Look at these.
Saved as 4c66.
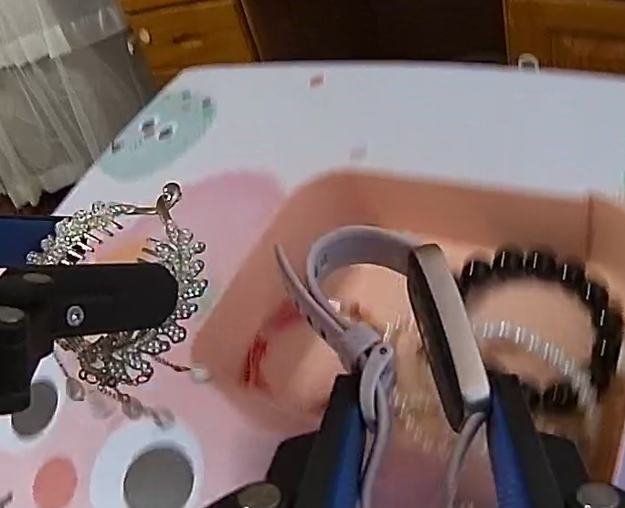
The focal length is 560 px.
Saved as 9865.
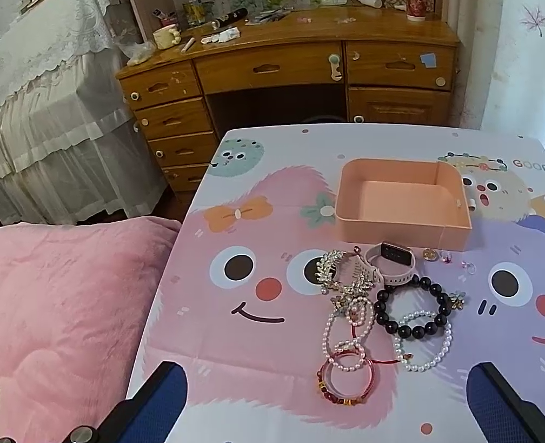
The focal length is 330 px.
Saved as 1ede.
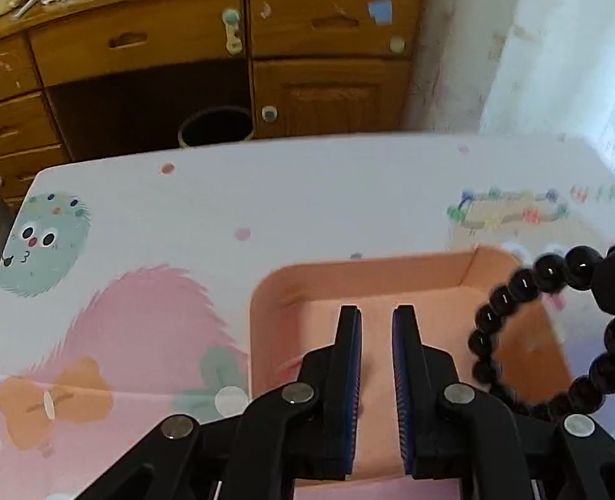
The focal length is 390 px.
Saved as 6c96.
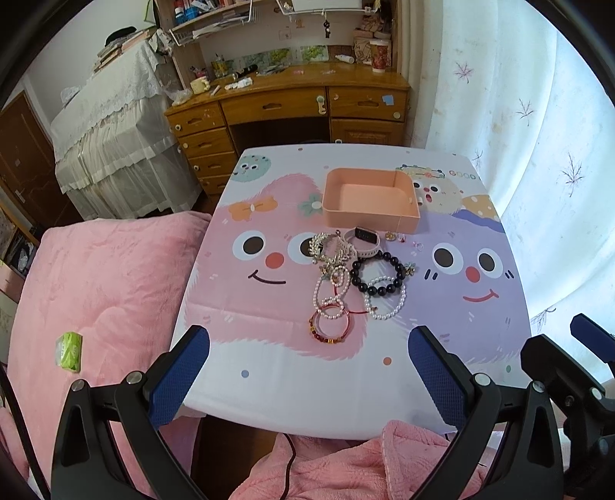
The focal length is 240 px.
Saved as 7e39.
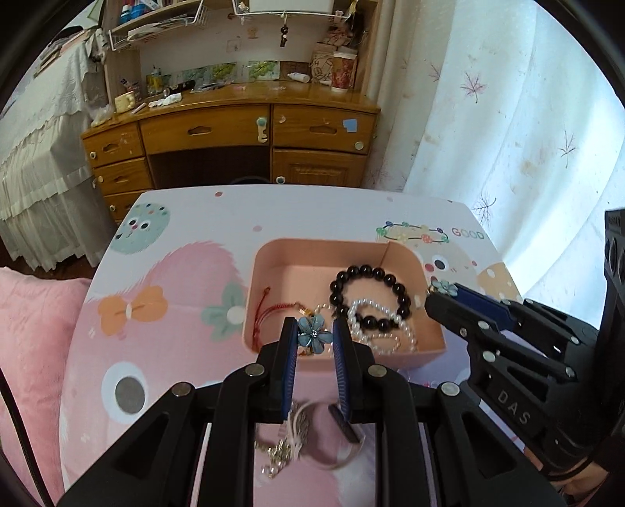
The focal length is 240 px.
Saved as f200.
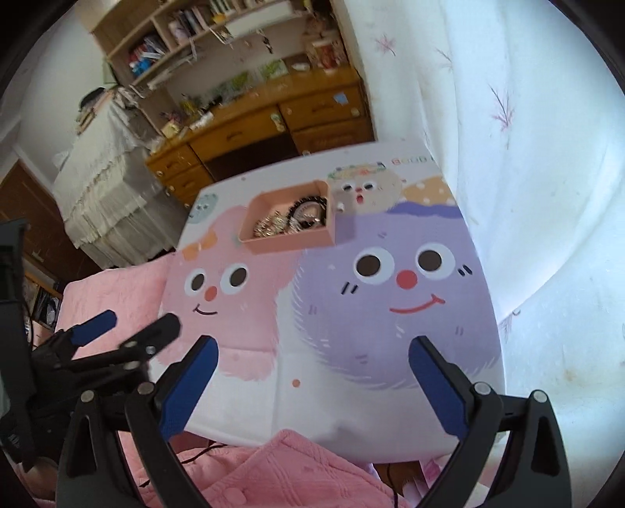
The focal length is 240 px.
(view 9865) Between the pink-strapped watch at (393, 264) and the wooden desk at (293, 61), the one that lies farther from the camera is the wooden desk.
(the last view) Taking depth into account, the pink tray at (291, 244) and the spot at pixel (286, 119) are 743 mm apart.
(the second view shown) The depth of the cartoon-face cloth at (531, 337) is 292 mm.
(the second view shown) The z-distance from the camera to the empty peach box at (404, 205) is 469 mm.
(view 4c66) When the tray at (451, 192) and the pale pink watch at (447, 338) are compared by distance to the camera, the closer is the pale pink watch.
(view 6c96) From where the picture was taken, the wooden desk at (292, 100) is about 856 mm away.
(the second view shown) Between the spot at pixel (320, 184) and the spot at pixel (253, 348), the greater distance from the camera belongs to the spot at pixel (320, 184).
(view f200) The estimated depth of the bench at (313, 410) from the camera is 297 mm.
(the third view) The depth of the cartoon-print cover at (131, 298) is 273 mm.
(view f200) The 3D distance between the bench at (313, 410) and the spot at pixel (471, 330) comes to 254 mm.
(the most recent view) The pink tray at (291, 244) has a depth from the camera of 430 mm.
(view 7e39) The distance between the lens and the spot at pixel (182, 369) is 197 mm.
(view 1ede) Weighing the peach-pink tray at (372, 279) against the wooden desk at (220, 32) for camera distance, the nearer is the peach-pink tray.
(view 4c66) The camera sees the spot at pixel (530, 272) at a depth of 254 mm.
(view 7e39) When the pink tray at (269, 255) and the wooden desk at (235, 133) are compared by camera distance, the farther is the wooden desk.
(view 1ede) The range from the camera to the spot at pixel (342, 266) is 237 mm.
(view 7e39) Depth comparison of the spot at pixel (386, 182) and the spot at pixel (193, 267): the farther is the spot at pixel (386, 182).
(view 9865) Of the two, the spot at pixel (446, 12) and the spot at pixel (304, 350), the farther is the spot at pixel (446, 12).
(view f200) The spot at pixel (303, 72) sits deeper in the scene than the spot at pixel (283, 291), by 547 mm.
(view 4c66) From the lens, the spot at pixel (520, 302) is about 252 mm away.
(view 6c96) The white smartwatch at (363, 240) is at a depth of 425 mm.
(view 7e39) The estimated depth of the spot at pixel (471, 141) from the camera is 371 mm.
